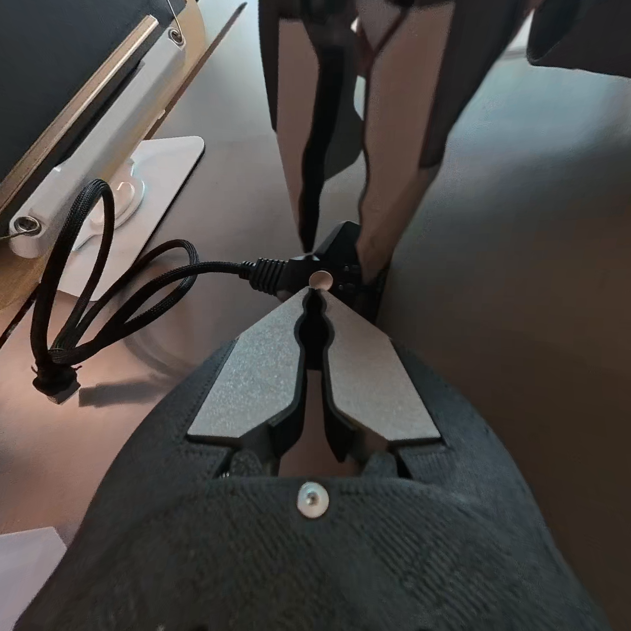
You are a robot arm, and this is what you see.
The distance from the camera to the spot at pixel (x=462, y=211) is 6.9 inches.
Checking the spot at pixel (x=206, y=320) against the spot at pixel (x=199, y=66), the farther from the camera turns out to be the spot at pixel (x=199, y=66).
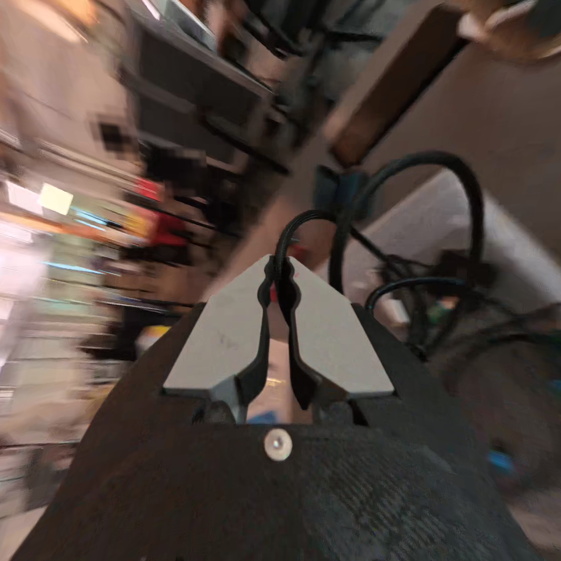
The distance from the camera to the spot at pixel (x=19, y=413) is 161.3 inches.
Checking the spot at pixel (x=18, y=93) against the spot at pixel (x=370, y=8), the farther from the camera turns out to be the spot at pixel (x=18, y=93).
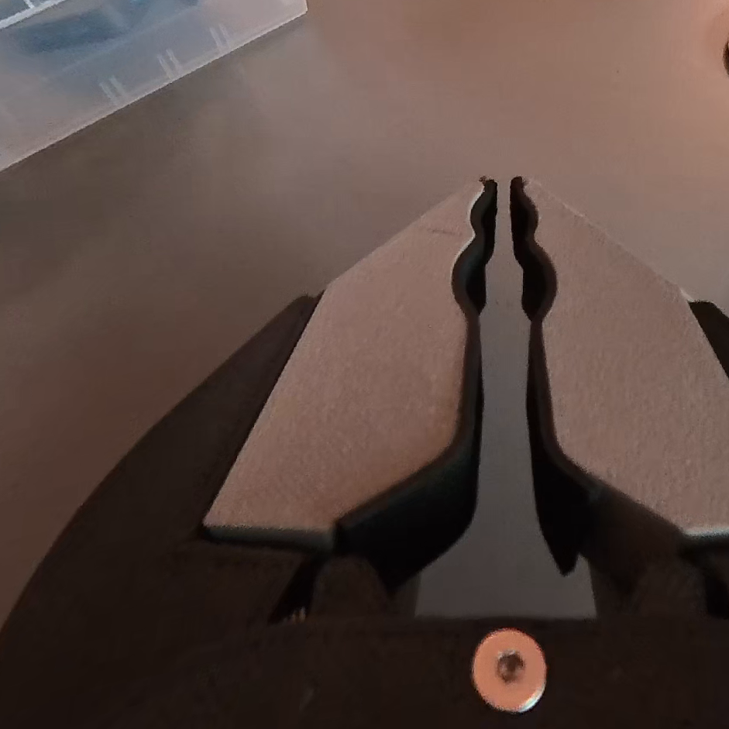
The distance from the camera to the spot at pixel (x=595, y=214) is 7.6 inches.
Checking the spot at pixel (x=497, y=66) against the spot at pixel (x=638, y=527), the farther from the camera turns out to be the spot at pixel (x=497, y=66).
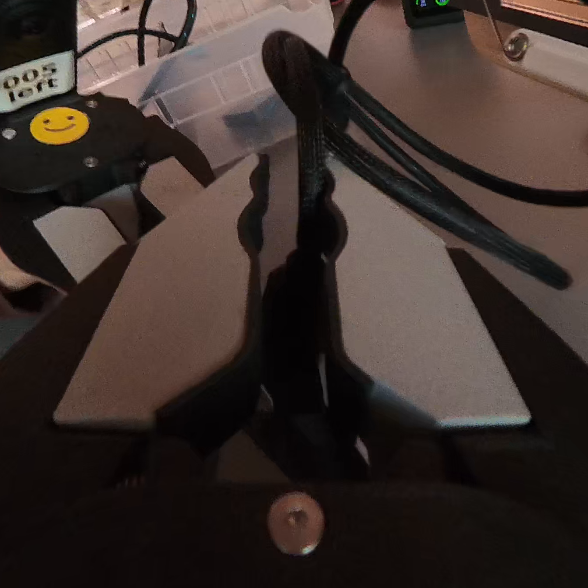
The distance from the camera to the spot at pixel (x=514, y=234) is 9.4 inches.
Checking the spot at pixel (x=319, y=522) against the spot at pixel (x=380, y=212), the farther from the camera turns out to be the spot at pixel (x=380, y=212).
